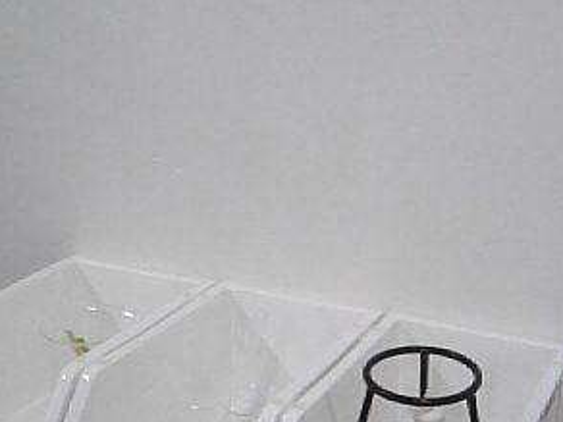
Tell me how far into the scene the spot at (278, 166) sits, measured from the camera. -> 79.1 cm
the camera and the spot at (324, 2) less than 60 cm apart? (yes/no) -> no
Can you tell how far the spot at (490, 20) is from the camera? -> 67.8 cm
